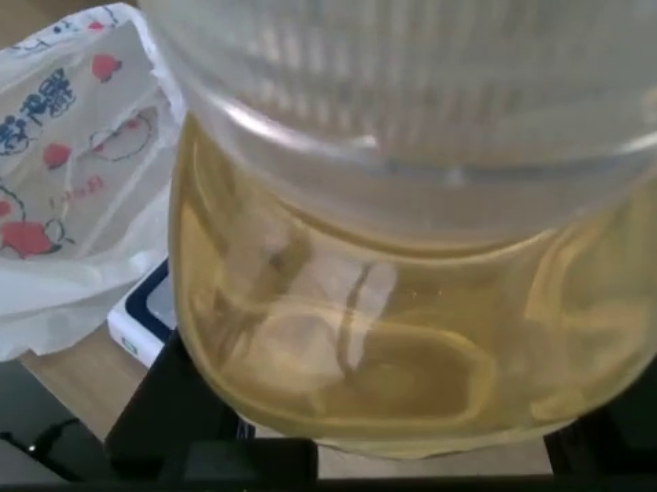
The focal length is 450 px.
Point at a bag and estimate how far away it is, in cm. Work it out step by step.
Pixel: (44, 129)
Edges: (45, 29), (45, 352)
Apparent span = 352 - 29 = 323 px
Physical span: about 29.4 cm
Distance = focal length * physical span / apparent span = 450 * 29.4 / 323 = 41.0 cm
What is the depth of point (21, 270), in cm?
34.5
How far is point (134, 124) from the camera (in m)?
0.504
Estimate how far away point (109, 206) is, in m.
0.456
